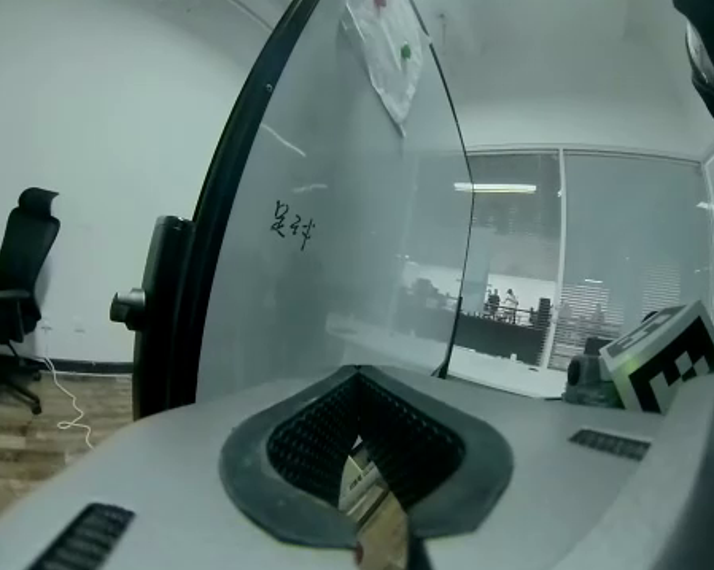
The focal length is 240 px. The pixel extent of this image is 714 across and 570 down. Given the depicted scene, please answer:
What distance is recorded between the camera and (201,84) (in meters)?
1.200

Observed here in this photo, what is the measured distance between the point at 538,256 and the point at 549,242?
135 mm

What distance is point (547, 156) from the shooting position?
1397mm

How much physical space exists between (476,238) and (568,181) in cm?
85.6

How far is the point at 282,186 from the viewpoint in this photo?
173 mm

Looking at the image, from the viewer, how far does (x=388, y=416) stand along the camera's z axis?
0.087 m

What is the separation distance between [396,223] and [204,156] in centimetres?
177.5

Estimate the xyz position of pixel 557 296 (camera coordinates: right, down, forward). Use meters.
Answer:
(1.409, 0.120, 1.414)

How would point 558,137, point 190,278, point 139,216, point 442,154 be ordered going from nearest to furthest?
point 190,278 < point 442,154 < point 139,216 < point 558,137

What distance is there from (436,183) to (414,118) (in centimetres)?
19.5

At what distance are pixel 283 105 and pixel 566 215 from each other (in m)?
2.025

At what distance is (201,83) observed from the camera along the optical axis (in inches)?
47.02

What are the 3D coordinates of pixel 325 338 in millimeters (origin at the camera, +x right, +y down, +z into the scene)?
(-35, 61, 267)

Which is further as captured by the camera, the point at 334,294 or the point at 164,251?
the point at 334,294

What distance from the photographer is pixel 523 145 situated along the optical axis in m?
1.470

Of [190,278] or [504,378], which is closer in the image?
[190,278]

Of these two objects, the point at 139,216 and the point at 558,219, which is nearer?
the point at 139,216

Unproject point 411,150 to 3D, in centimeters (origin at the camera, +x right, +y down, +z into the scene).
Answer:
(9.2, -22.6, 35.7)

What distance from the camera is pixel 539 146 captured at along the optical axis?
4.610 feet

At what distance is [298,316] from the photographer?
222 mm

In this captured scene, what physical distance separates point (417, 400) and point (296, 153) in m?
0.190

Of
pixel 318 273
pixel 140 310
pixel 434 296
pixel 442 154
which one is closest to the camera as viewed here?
pixel 140 310

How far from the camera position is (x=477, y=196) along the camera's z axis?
170.7cm
